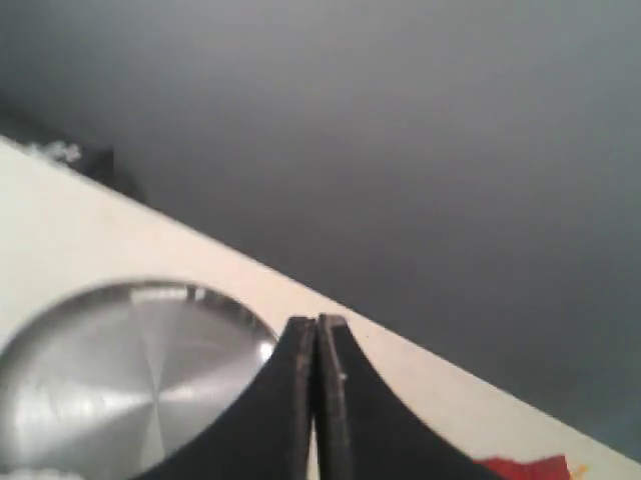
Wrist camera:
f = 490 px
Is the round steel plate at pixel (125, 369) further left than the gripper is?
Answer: Yes.
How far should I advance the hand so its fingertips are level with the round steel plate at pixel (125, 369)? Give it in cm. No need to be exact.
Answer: Roughly 28 cm.
